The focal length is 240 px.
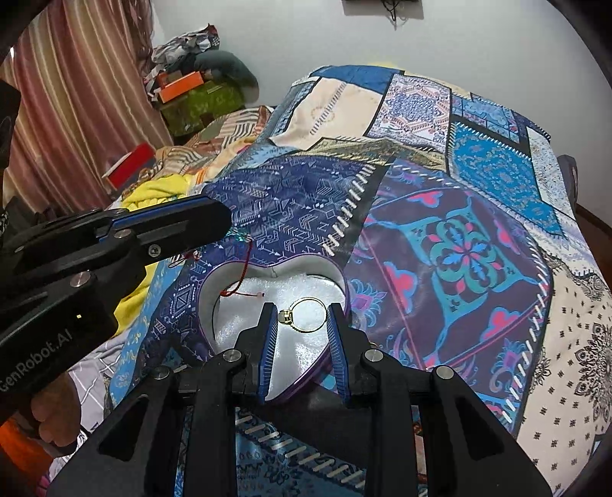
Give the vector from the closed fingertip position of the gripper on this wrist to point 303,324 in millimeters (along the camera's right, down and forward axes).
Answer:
(2, 8, 12)

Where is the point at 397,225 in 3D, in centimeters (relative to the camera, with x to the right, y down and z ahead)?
(8.1, -2.2, 18.1)

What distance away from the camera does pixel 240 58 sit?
3.865 ft

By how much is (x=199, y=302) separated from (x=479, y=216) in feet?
0.819

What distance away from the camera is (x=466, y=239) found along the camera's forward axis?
16.1 centimetres

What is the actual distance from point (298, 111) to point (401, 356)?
1.611ft

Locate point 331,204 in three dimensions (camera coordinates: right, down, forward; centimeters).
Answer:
(3.1, -4.5, 21.4)

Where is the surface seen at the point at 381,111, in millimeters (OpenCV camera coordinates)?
(191, -324, 447)

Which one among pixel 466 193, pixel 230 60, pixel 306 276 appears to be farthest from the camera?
pixel 230 60

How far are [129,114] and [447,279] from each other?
193.1cm

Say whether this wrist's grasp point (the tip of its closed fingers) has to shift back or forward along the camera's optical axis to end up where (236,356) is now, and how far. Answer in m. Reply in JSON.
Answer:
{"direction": "back", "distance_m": 0.053}

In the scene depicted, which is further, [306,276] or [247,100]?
[247,100]

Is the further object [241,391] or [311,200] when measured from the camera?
[311,200]

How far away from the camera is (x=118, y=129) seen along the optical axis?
1137mm

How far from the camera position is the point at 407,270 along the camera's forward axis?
16.4 cm

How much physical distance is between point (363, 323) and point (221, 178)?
24.6 centimetres

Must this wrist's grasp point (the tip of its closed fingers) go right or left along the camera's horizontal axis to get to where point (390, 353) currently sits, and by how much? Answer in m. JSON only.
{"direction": "right", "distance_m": 0.063}

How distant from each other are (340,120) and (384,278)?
41.3 cm

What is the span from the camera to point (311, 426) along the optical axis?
12.0 cm

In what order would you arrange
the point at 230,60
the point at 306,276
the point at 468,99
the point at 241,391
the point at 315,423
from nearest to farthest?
1. the point at 241,391
2. the point at 315,423
3. the point at 306,276
4. the point at 468,99
5. the point at 230,60

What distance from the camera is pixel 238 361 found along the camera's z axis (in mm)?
75

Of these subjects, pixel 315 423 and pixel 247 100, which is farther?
pixel 247 100

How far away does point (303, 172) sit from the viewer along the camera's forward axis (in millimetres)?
237

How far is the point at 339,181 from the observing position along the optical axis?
21.7 centimetres

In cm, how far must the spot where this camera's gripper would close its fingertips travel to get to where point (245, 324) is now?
4.0

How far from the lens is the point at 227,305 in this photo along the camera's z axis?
0.156 m

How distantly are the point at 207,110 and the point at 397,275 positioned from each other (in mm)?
1543
